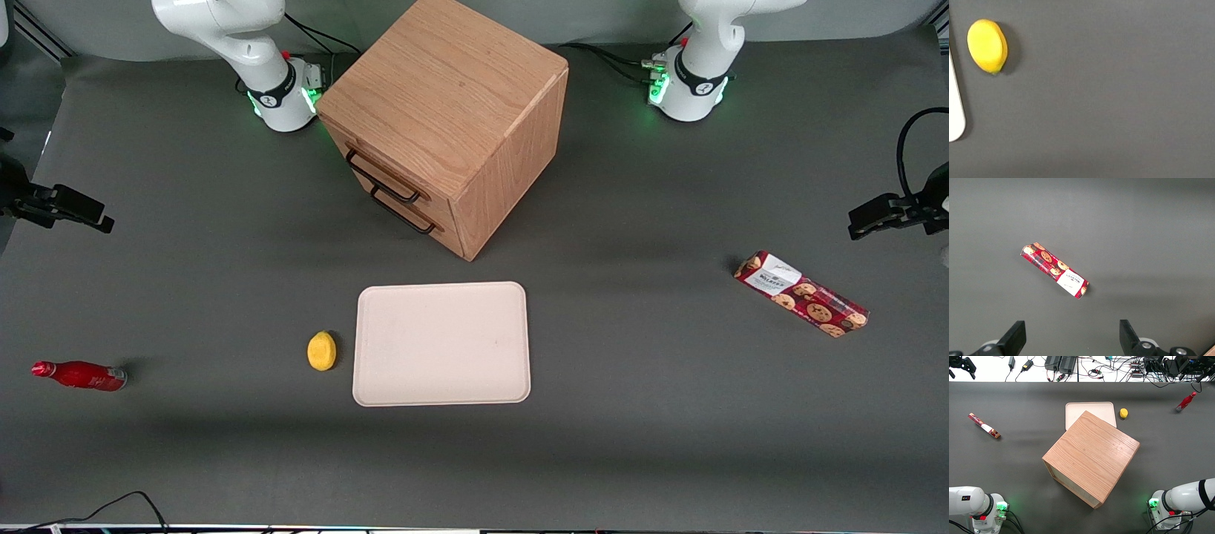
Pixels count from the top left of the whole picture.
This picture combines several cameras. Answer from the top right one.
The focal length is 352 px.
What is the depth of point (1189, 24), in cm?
57.8
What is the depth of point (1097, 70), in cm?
59.3
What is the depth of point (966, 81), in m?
0.601
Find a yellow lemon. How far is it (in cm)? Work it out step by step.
Pixel: (986, 46)
Edges: (975, 21), (1000, 71)
Size in the image = √((1000 − 975)² + (71 − 21)²) = 56 px
Real size ≈ 8.6 cm
Depth = focal length × real size ÷ size in the image = 352 × 8.6 ÷ 56 = 54.1 cm
